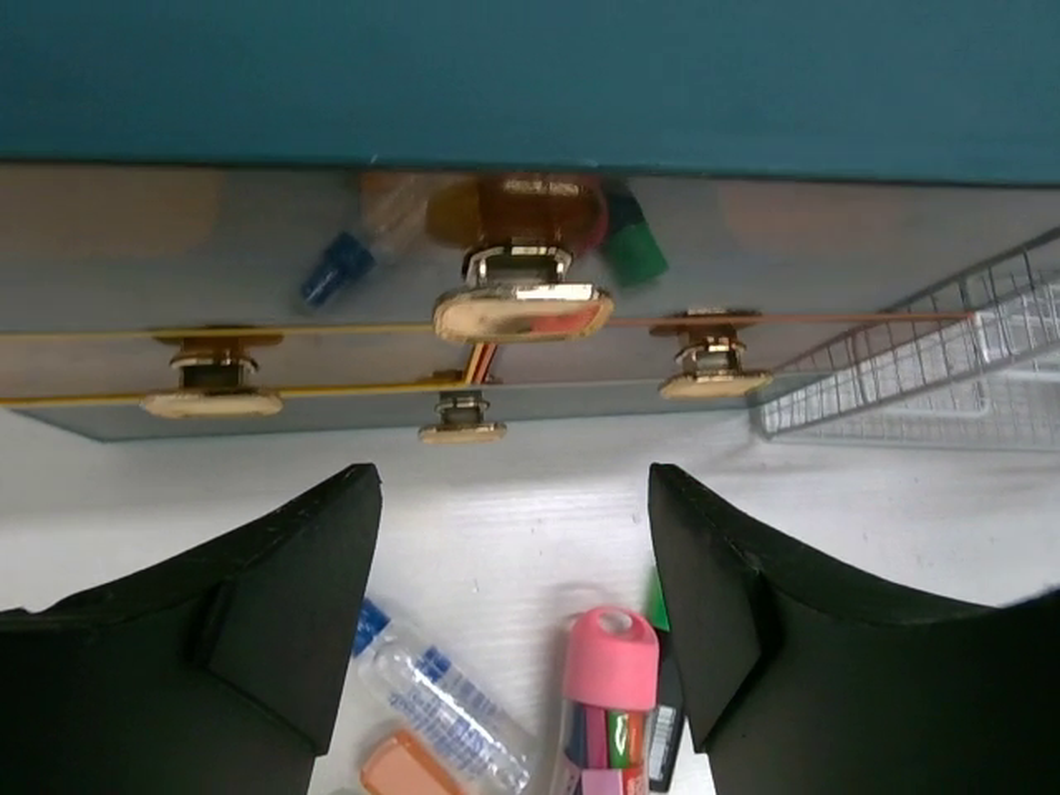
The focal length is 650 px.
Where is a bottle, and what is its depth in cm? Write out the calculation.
Position in the image: (487, 752)
Edges: (410, 729), (462, 674)
Span in pixels = √((462 - 410)² + (729 - 674)²) = 76 px
Actual span ≈ 3.1 cm
Depth = focal length × actual span / span in pixels = 650 × 3.1 / 76 = 26.5 cm
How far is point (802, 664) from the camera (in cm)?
6.2
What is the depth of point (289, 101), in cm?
10.3
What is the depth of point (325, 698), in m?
0.111
